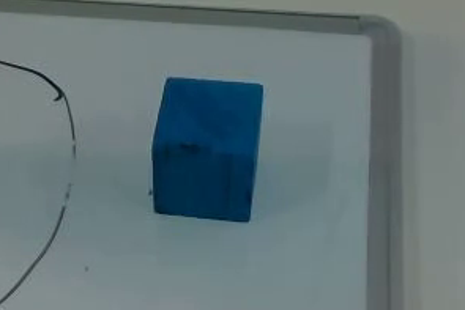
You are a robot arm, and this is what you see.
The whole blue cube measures 4.8 centimetres across.
